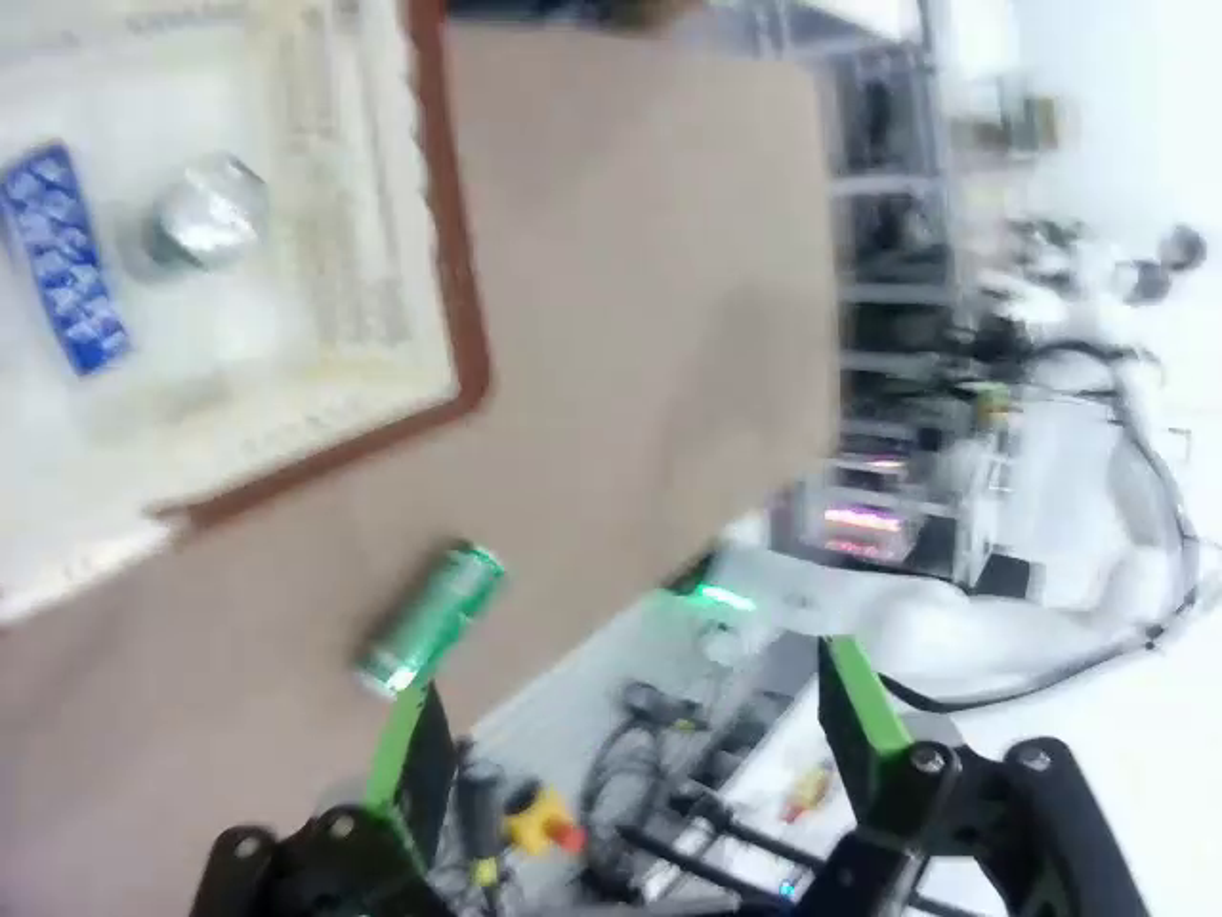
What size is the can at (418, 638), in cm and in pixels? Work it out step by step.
True span ≈ 14.7 cm
Opposite edges: (375, 689), (491, 554)
Apparent span = √((491 - 375)² + (689 - 554)²) = 178 px
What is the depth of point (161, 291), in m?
0.356
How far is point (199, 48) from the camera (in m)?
0.330
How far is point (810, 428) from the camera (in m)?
1.190
